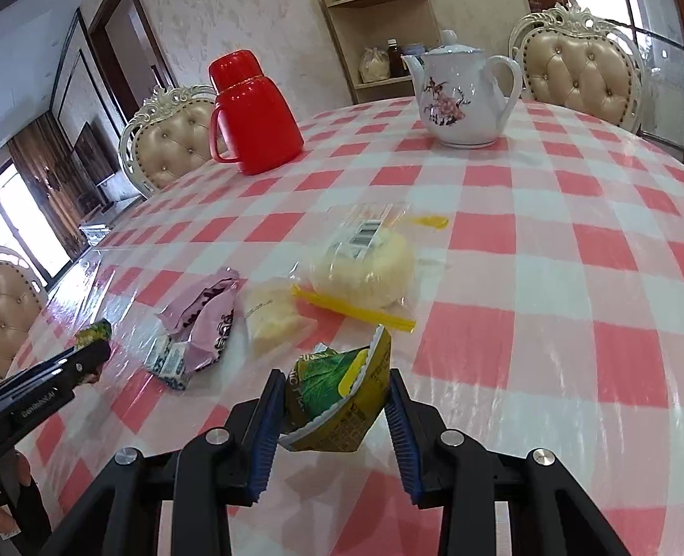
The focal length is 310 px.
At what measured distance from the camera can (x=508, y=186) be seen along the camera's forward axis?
0.282 metres

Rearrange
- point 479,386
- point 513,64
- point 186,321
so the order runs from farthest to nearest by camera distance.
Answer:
point 513,64, point 186,321, point 479,386

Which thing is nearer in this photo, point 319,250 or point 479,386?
point 479,386

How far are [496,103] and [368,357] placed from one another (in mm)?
381

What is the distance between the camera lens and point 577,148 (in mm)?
321

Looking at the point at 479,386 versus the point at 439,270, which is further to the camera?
the point at 439,270

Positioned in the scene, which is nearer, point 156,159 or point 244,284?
point 244,284

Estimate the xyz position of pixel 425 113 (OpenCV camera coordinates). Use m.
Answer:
(0.114, -0.226, 0.373)

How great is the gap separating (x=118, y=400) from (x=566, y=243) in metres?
0.394

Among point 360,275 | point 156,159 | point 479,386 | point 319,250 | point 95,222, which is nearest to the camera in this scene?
point 479,386

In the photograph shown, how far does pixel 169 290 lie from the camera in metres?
0.309

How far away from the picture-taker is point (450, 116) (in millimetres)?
340

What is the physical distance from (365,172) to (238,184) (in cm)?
24.6

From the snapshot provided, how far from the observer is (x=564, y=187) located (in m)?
0.258

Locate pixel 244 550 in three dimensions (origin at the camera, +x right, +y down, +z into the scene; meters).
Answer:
(-0.048, 0.133, 0.104)

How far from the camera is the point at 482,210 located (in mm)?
262

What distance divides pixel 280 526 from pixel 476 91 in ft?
1.481

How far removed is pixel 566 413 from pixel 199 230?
0.453 meters

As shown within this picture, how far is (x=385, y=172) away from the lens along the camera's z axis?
0.375m

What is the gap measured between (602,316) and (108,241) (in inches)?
33.56

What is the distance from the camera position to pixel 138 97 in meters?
1.835

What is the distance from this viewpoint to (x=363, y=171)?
0.395 metres

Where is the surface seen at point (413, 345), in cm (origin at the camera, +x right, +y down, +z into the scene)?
(4.2, 3.9, 17.7)
